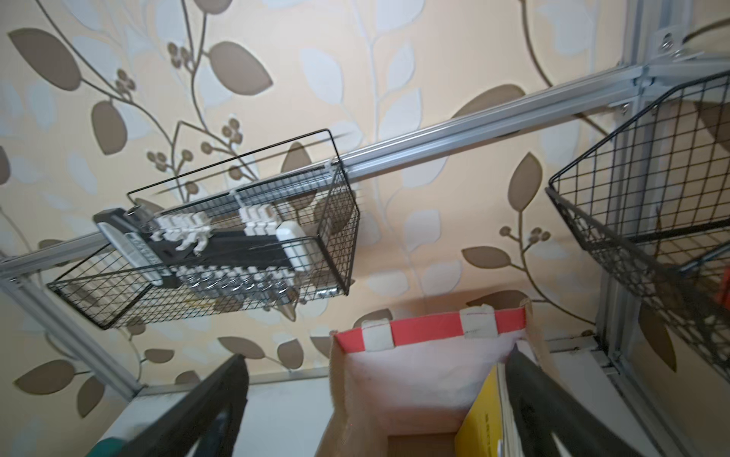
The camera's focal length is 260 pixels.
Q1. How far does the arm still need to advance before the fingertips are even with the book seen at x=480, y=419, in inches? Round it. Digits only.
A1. 5

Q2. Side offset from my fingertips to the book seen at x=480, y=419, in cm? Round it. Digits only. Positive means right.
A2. +13

